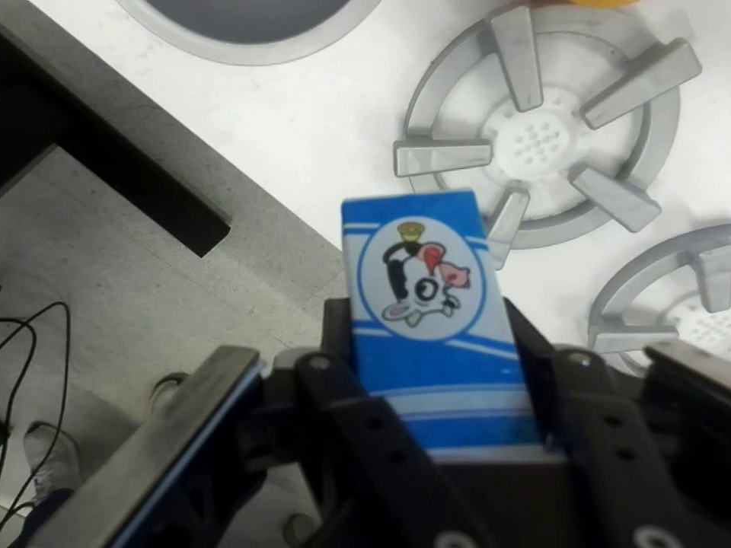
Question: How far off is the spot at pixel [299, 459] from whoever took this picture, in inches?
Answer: Roughly 4.8 inches from the viewpoint.

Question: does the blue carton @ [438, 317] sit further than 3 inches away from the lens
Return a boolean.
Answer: true

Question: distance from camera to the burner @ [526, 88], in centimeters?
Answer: 26.5 centimeters.

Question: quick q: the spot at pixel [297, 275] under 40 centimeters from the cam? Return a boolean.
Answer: false

